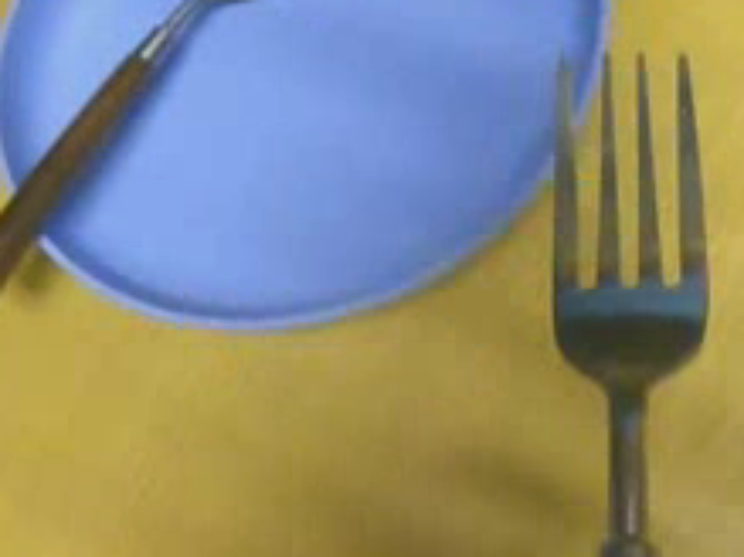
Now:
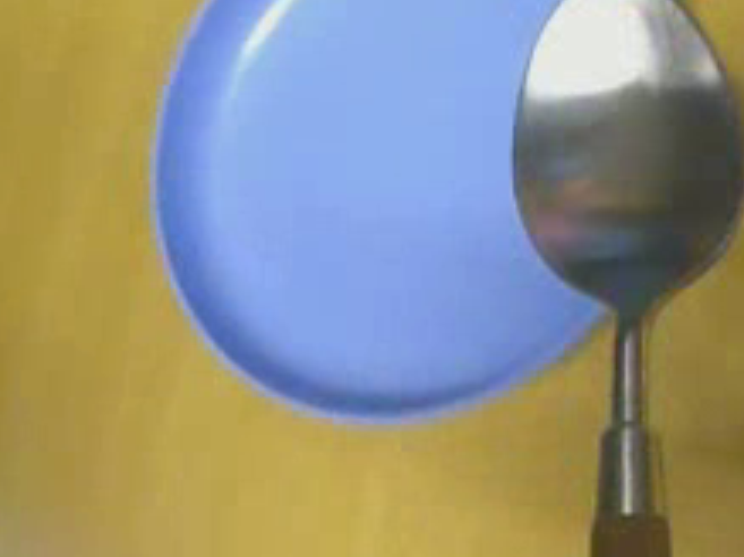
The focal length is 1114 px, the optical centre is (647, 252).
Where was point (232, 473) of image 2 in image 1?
out of view
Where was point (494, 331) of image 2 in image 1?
[327, 257]
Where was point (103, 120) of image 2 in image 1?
out of view
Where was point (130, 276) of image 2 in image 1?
out of view
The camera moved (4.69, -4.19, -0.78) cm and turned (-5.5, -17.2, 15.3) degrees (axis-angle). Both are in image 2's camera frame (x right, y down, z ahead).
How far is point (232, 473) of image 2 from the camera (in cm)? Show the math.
In image 1: out of view, so can't triangulate
Estimated depth ~ 37.2 cm
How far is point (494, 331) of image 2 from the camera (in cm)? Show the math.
In image 1: (327, 257)
Lens distortion: too large to triangulate
Estimated depth ~ 34.0 cm
